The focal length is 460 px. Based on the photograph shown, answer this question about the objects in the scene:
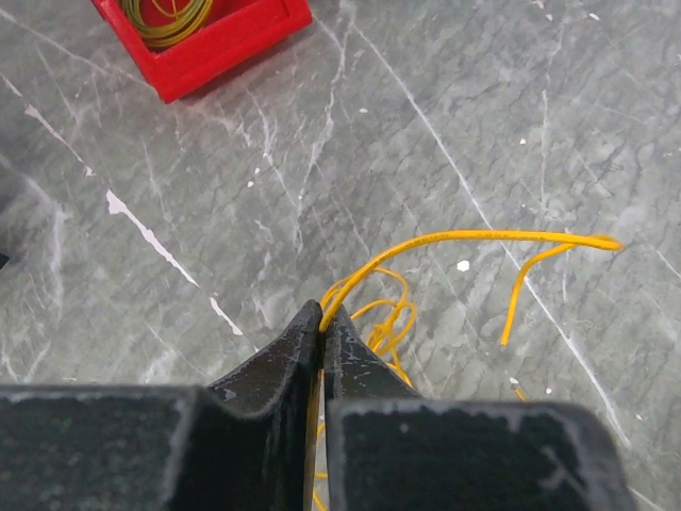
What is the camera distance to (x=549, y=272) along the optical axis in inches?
10.23

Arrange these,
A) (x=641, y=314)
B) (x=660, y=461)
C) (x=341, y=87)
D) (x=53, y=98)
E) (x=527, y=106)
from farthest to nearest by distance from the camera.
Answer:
(x=53, y=98) → (x=341, y=87) → (x=527, y=106) → (x=641, y=314) → (x=660, y=461)

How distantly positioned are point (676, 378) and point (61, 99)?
17.47 inches

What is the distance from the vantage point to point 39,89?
35.8 cm

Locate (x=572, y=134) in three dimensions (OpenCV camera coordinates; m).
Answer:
(0.151, -0.079, 0.296)

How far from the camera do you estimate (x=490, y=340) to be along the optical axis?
247 millimetres

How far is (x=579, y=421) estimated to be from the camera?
0.033 metres

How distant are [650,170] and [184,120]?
31.1 cm

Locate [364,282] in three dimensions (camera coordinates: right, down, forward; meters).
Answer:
(0.014, 0.016, 0.268)

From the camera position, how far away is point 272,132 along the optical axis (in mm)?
319

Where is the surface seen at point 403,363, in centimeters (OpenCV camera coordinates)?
(3.4, 5.8, 24.7)

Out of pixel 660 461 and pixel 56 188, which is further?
pixel 56 188

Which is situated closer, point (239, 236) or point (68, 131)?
point (239, 236)

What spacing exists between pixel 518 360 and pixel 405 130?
0.536ft

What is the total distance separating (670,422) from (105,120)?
39.9 centimetres

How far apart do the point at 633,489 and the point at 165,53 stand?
1.170ft

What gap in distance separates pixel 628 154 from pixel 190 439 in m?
0.326

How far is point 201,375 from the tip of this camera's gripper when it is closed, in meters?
0.137

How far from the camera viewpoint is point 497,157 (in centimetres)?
29.4

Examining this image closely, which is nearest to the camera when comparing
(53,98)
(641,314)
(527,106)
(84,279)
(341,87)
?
(641,314)

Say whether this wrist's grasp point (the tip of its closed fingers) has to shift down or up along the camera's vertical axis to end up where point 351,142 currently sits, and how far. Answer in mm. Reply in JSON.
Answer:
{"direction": "up", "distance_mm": 95}

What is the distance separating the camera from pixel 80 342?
269mm

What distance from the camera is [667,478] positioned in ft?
0.700

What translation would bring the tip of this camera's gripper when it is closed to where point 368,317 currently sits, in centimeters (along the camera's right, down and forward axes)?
(2.1, 1.7, 11.0)

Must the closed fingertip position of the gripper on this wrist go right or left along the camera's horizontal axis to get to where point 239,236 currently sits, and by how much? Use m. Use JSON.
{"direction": "left", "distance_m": 0.058}

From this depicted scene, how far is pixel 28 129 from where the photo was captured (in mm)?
342

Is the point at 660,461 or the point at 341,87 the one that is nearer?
the point at 660,461
